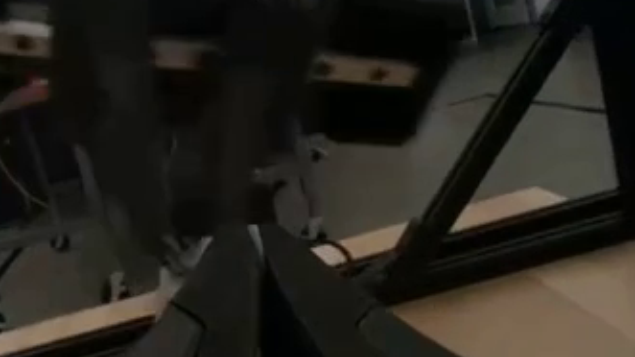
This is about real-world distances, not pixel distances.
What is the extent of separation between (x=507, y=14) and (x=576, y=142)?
7.912ft

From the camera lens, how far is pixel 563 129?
369.6 cm

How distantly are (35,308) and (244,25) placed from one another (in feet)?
9.181

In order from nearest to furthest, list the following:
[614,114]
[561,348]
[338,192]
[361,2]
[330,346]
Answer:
[330,346]
[361,2]
[561,348]
[614,114]
[338,192]

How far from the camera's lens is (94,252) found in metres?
3.235

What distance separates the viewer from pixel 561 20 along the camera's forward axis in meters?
0.525

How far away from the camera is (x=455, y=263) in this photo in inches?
21.76

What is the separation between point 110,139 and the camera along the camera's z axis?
0.165 m

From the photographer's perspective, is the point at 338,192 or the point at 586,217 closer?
the point at 586,217

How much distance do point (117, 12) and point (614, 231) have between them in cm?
51.3

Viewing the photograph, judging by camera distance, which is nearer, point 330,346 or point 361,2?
point 330,346

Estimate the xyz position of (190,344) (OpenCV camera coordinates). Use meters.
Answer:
(-0.013, 0.017, 0.064)

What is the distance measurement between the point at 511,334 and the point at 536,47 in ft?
0.748

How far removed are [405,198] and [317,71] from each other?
2.948m

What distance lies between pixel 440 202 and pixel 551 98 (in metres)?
4.061

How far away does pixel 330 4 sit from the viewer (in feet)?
0.690

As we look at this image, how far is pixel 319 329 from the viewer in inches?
2.81

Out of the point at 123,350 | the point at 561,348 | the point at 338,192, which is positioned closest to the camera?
the point at 561,348

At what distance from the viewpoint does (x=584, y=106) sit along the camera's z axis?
3996 mm

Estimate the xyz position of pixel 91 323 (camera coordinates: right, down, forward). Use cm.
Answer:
(-23.3, 15.1, 61.9)

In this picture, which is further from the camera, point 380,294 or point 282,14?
point 380,294

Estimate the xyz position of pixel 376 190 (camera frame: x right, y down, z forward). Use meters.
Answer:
(0.292, 0.061, 3.331)

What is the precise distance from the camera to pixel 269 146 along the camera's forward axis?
0.181 meters
